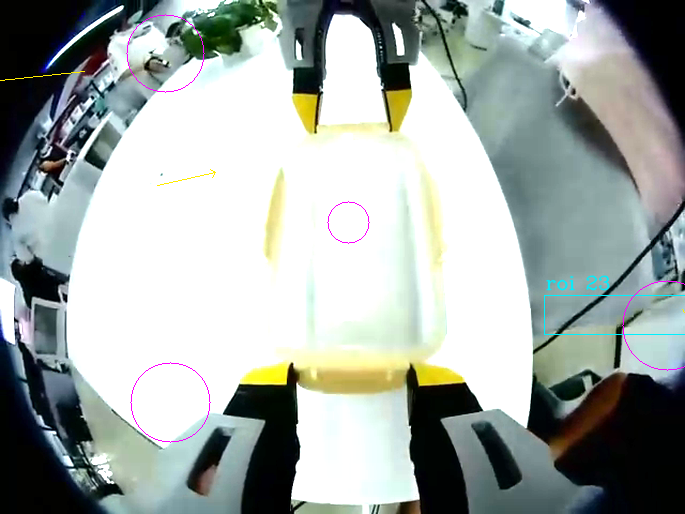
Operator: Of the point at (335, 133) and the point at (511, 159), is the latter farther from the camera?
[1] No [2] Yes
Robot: [2] Yes
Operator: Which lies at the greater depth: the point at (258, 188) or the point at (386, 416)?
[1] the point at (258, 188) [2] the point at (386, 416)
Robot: [1] the point at (258, 188)
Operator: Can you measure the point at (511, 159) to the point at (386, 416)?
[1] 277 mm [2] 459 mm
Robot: [2] 459 mm
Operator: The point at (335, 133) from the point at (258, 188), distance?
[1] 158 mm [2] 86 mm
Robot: [1] 158 mm
